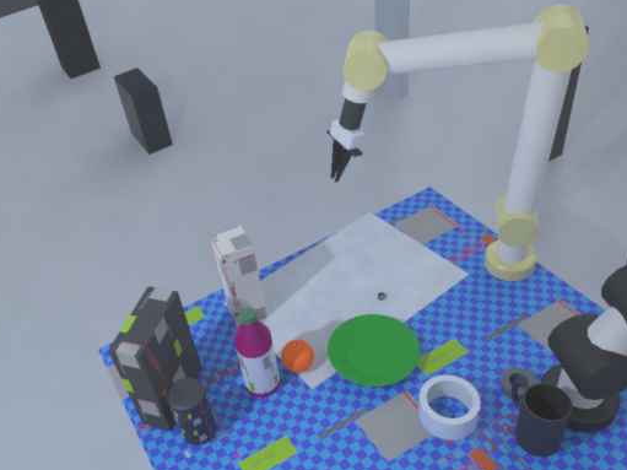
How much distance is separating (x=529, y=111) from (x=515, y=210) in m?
0.21

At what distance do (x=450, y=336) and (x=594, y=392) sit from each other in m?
0.29

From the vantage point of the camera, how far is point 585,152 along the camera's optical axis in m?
2.76

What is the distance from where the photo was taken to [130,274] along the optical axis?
7.954 ft

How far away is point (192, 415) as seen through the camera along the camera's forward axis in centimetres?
106.3

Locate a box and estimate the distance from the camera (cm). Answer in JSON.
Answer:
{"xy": [155, 355], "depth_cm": 105.5}

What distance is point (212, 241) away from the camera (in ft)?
4.02

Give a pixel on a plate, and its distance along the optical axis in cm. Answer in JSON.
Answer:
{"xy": [373, 350], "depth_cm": 125.8}

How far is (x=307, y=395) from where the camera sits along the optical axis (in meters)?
1.19

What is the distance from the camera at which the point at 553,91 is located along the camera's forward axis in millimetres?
1099

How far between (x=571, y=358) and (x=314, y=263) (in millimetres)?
594

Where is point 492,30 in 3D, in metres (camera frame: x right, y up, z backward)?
(0.290, 0.335, -1.078)

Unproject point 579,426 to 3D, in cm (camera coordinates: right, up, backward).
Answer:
(43.5, -31.6, -109.4)

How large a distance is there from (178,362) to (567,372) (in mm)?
657

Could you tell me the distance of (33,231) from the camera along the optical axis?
2679mm

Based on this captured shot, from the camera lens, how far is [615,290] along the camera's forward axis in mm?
1009
